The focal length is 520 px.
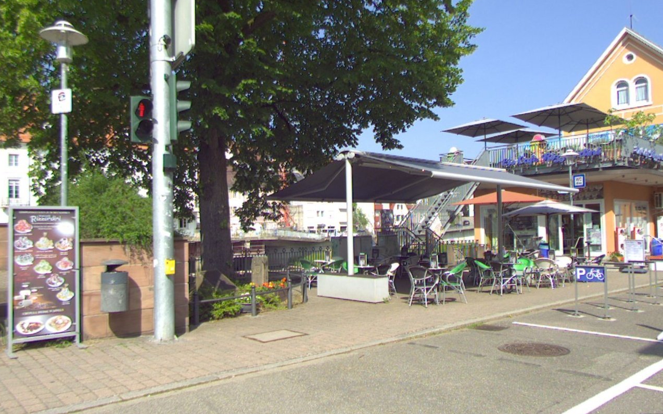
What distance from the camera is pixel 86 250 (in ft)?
21.7

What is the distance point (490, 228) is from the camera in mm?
24690

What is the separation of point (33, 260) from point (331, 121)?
10.1 m

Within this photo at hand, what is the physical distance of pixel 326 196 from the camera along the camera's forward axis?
628 inches

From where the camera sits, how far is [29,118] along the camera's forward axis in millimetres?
9275

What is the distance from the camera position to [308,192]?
15.0 meters

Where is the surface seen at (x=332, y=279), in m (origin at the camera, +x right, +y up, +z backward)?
(0.02, -1.63, -12.20)

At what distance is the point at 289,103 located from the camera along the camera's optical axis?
48.8 ft

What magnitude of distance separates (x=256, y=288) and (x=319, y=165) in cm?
520

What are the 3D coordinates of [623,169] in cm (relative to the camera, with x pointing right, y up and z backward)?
(1051, 131, -1930)

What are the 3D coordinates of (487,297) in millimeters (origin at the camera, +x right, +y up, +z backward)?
(3521, -1972, -11917)

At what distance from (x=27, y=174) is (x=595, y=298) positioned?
552 inches

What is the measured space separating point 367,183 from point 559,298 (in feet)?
19.5

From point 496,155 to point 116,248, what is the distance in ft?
64.3

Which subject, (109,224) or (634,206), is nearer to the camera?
(109,224)

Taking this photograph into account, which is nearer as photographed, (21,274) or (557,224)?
(21,274)

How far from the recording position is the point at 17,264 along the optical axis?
6.06 m

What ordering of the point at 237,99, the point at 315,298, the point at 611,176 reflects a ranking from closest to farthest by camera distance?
the point at 237,99 → the point at 315,298 → the point at 611,176

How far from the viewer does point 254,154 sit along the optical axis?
1445 cm

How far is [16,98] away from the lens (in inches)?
364

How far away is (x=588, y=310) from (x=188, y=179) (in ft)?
32.4

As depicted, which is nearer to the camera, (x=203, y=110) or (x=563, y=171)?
(x=203, y=110)

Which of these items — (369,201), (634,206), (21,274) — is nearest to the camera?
(21,274)
